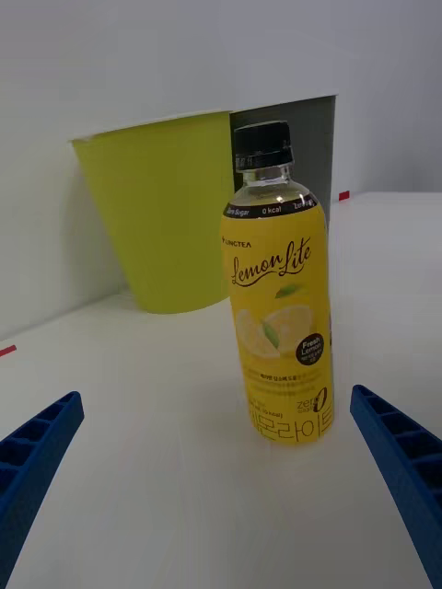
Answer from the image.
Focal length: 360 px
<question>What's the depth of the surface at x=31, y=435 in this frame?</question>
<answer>About 11.8 cm</answer>
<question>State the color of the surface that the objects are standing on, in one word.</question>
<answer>White</answer>
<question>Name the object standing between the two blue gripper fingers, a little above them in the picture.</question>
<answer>A lemon drink bottle</answer>
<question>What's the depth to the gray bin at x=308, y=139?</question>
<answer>About 50.4 cm</answer>
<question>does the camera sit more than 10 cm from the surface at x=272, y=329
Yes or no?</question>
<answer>Yes</answer>
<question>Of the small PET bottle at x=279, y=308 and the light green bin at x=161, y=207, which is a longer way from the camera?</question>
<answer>The light green bin</answer>
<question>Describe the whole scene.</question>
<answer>A yellow-labeled drink bottle with a black cap stands on a white surface, with a yellow-green bin and a dark gray bin behind it. Two blue gripper fingers reach in from the lower left and right edges, and small red marks are visible in the background.</answer>
